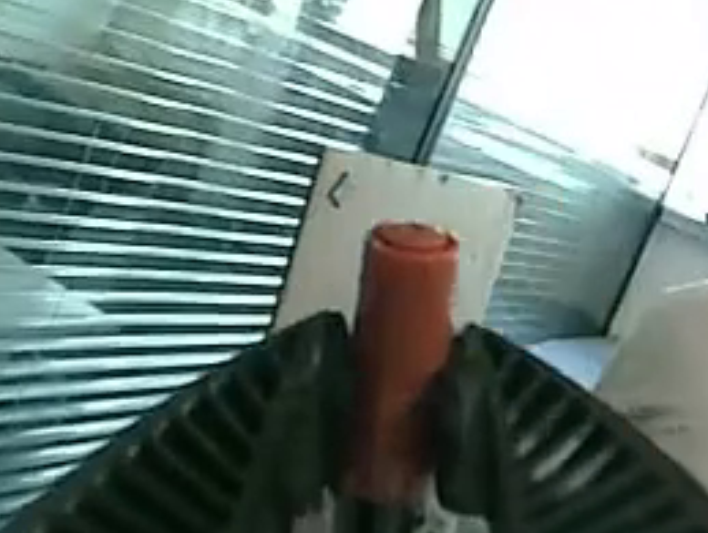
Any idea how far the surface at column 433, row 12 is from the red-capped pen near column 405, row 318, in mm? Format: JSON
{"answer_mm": 1145}
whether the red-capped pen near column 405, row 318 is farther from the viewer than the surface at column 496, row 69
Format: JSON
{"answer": false}
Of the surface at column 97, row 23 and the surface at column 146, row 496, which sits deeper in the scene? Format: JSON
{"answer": "surface at column 97, row 23"}
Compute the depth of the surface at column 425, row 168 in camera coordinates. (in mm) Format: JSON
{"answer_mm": 1245}
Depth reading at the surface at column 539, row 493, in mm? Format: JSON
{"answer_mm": 103}
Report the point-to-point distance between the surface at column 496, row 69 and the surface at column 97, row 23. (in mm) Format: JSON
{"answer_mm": 556}
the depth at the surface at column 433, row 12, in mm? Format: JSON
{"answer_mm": 1239}
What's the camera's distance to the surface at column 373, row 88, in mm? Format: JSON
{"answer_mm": 1216}
